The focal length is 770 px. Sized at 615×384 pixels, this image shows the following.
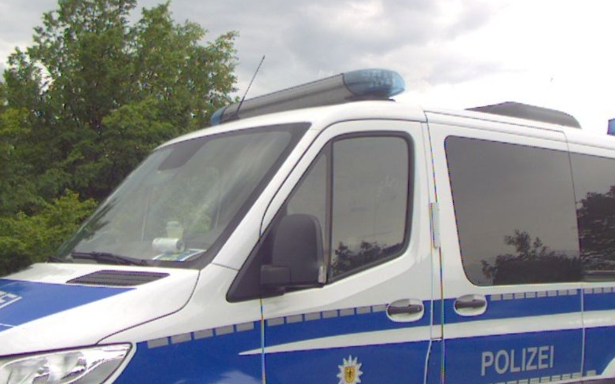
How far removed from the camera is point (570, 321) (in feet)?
15.8

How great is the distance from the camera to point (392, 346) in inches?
151

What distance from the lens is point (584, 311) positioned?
4973 mm

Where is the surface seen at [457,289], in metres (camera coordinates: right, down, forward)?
(0.78, 0.50, 4.19)

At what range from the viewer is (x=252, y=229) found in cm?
532

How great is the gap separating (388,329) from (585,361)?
61.3 inches

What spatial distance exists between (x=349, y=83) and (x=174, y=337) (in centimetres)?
169

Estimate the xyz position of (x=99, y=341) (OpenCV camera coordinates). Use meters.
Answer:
(-0.80, 0.55, 2.88)

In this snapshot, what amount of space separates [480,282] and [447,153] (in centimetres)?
71

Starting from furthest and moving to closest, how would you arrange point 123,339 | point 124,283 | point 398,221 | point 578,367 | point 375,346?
point 578,367 > point 398,221 > point 375,346 > point 124,283 > point 123,339

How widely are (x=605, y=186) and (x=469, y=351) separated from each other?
6.53 ft

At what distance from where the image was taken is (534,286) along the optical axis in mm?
4700

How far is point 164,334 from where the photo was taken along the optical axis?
10.0 feet

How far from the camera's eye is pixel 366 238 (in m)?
4.18

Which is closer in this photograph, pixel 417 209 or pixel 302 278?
pixel 417 209

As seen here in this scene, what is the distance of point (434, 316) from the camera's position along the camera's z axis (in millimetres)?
4032

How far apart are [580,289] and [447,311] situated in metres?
1.23

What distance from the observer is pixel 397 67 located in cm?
421

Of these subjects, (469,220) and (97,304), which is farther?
(469,220)

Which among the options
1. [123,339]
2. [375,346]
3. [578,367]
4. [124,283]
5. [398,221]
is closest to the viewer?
[123,339]

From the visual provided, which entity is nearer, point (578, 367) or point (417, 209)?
point (417, 209)

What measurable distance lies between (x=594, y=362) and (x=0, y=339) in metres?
3.64

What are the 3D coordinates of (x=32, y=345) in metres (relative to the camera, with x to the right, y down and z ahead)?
(-1.06, 0.57, 2.85)
